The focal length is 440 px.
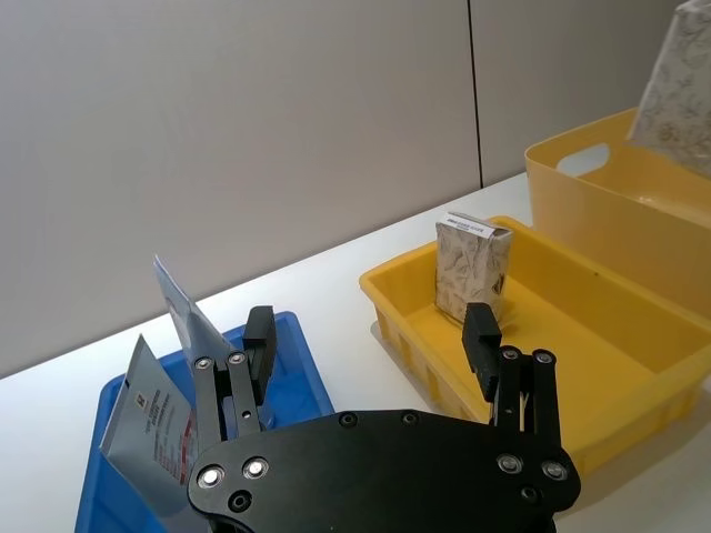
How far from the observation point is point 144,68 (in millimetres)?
416

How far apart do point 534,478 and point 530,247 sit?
1.081 ft

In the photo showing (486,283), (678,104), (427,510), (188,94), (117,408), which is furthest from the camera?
(188,94)

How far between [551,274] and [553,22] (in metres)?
0.42

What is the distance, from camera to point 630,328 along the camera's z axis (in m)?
0.34

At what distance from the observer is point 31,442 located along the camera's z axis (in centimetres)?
41.4

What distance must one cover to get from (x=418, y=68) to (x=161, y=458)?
51.3cm

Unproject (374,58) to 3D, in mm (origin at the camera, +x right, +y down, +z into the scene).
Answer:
(25, -249, 519)

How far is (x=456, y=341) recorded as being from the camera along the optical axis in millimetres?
420

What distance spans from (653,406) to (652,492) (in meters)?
0.08

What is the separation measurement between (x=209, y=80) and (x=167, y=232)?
0.17 m

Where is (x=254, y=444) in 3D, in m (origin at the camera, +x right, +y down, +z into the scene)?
(-0.027, 0.048, 0.117)

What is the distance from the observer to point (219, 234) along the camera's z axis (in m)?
0.54

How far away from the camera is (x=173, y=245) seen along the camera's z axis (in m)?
0.52

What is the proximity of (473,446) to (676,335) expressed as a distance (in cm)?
27.1

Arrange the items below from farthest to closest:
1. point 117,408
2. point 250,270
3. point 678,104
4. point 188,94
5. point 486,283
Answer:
point 250,270 → point 188,94 → point 486,283 → point 678,104 → point 117,408

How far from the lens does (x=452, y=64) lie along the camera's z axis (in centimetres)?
57.1

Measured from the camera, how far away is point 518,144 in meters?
0.70

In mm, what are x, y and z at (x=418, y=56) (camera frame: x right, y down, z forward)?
(80, -264, 543)

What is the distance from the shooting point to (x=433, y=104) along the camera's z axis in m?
0.59

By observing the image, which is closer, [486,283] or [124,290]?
[486,283]

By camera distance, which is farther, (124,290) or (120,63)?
(124,290)

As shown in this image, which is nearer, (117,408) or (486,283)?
(117,408)
